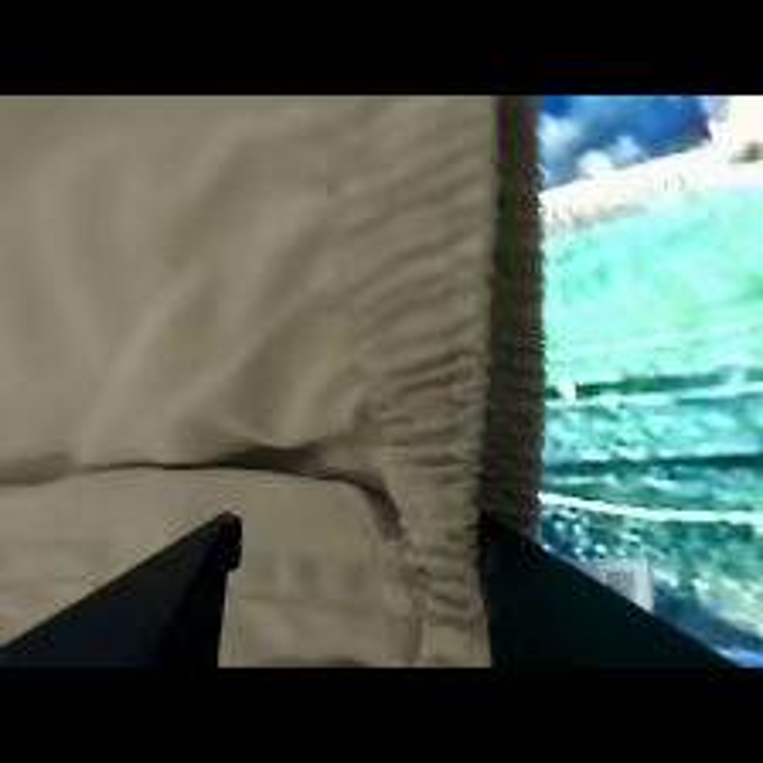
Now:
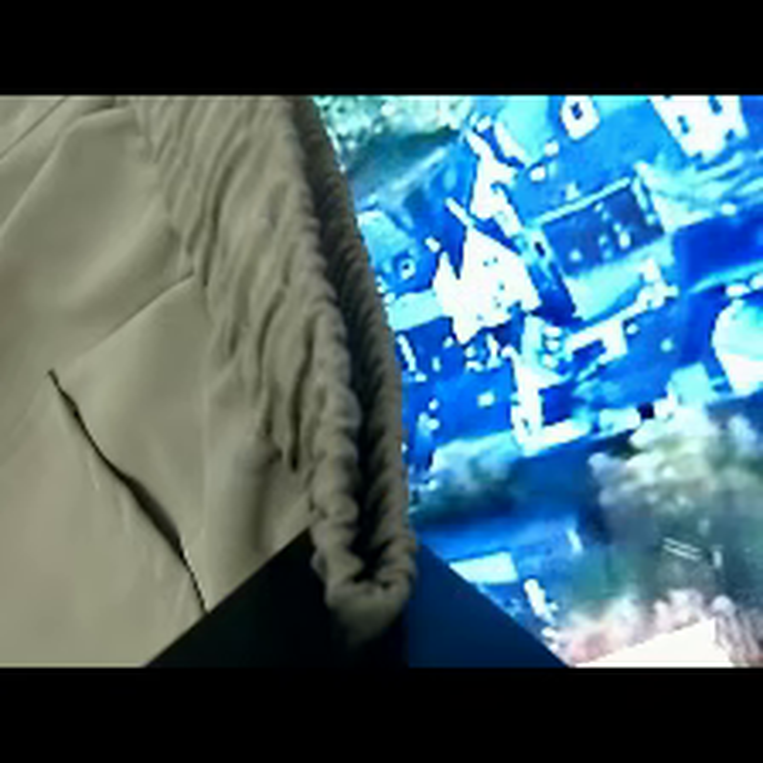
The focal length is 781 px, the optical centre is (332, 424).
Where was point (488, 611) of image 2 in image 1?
on the gripper
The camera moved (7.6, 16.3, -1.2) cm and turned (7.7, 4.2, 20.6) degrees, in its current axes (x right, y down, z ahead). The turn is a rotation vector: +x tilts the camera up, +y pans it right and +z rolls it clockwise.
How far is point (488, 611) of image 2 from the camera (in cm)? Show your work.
Same point in image 1: it moves with the camera, so can't triangulate
Estimated depth ≈ 11.7 cm
